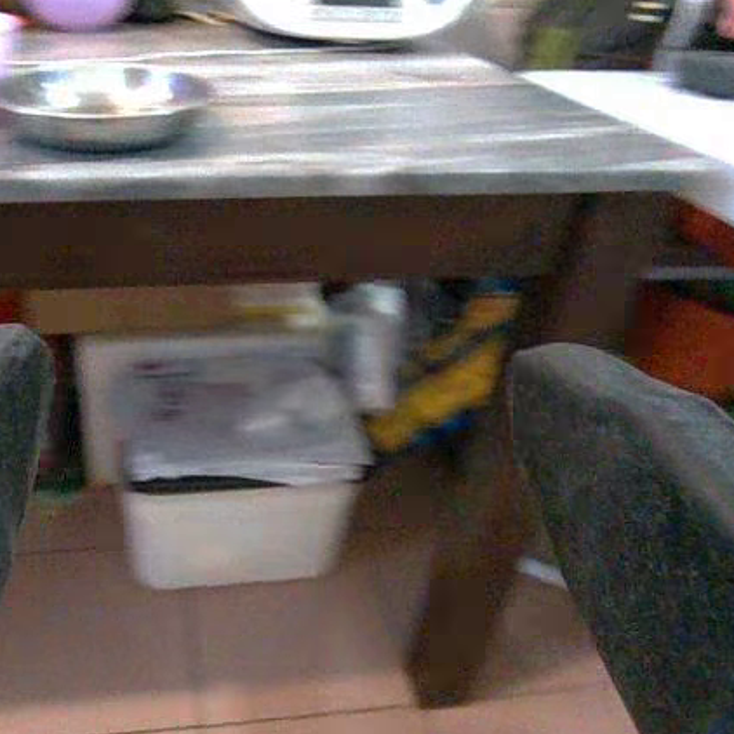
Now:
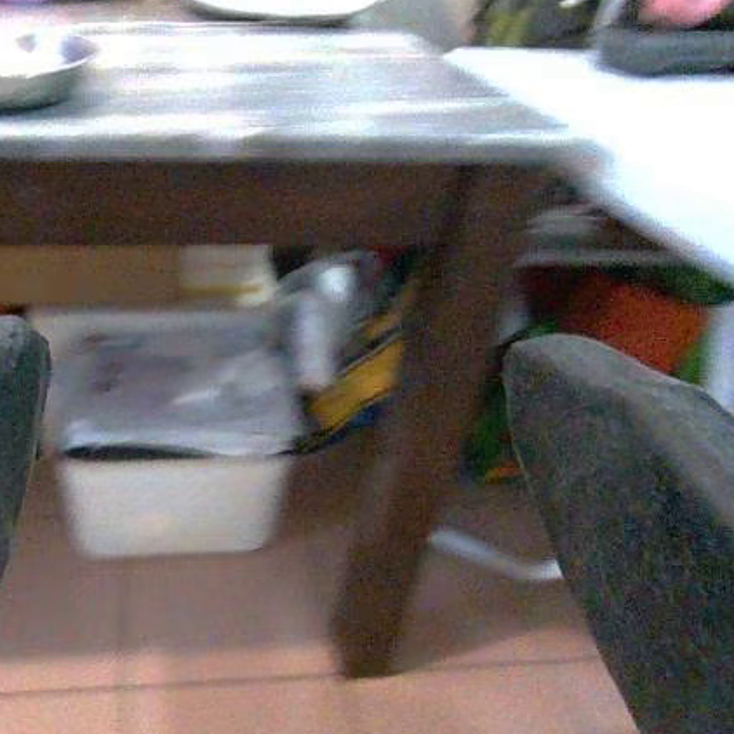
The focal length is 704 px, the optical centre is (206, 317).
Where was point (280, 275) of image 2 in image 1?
[326, 298]
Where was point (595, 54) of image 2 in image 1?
[668, 76]
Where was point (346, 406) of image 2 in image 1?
[410, 429]
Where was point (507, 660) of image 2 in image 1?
[583, 685]
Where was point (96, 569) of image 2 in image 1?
[162, 603]
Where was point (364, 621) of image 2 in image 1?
[444, 651]
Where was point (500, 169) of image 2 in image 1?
[622, 198]
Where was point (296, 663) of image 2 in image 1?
[367, 694]
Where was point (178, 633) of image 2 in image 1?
[247, 668]
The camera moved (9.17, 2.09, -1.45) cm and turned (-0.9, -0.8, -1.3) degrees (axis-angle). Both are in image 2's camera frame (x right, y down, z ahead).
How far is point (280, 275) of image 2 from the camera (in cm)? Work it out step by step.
Match in image 1: (326, 298)
Lens distortion: small
With the camera's turn undone = (326, 298) rotated by (0.9, 0.8, 1.3) degrees = (337, 290)
Parallax in x = 337 − 280 = 57 px
Pixels from centre = 337 − 206 = 131 px
Depth = (focal length × move right − pixels from centre × move ahead) ÷ parallax = (704 × 9.17 − 131 × (-1.45)) ÷ 57 = (6455.68 − (-189.95)) ÷ 57 = 6645.63 ÷ 57 = 116.6 cm
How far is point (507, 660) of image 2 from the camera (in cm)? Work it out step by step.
Match in image 1: (583, 685)
Lens distortion: small
With the camera's turn undone = (583, 685) rotated by (0.9, 0.8, 1.3) degrees = (584, 682)
Parallax in x = 584 − 507 = 77 px
Pixels from centre = 584 − 206 = 378 px
Depth = (focal length × move right − pixels from centre × move ahead) ÷ parallax = (704 × 9.17 − 378 × (-1.45)) ÷ 77 = (6455.68 − (-548.1)) ÷ 77 = 7003.78 ÷ 77 = 91.0 cm
